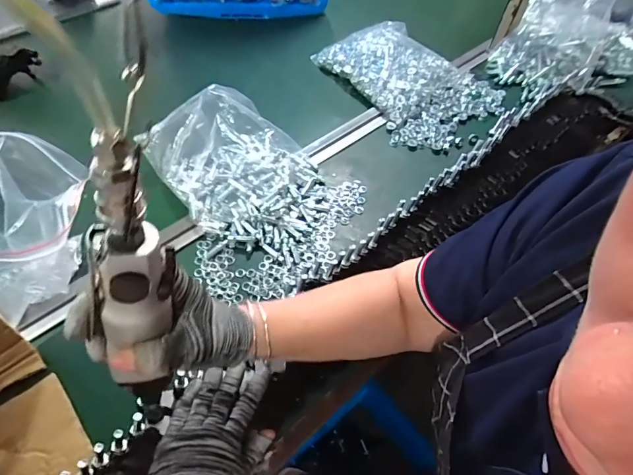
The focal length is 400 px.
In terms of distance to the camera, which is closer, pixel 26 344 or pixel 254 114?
pixel 26 344

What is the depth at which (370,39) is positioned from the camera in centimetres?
77.6

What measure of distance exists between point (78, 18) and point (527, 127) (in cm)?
92.5

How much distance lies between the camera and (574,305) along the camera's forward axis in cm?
24.4

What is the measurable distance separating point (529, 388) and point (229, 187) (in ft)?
1.474

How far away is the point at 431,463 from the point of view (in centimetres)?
40.7

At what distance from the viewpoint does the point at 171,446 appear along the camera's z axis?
0.368 m

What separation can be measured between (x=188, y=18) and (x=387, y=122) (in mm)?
506

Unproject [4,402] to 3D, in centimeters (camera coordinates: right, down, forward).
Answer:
(-33.1, 17.6, 42.2)

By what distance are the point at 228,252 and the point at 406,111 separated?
40.0cm

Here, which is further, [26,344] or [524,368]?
[26,344]

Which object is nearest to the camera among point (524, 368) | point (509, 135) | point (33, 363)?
point (524, 368)

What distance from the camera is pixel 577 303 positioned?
243mm

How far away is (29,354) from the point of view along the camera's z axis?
444 mm

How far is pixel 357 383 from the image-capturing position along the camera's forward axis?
17.89 inches

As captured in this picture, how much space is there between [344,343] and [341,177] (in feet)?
1.018

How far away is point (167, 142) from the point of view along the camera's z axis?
585 millimetres

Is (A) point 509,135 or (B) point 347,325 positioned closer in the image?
(B) point 347,325

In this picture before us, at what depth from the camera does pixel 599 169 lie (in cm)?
25.8

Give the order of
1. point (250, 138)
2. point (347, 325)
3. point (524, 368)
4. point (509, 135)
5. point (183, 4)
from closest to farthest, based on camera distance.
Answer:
point (524, 368) → point (347, 325) → point (250, 138) → point (509, 135) → point (183, 4)

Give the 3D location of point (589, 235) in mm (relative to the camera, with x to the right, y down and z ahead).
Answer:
(166, -1, 242)

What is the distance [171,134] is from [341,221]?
0.280 m

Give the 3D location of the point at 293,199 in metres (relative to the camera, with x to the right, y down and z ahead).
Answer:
(-0.034, -0.055, 0.576)
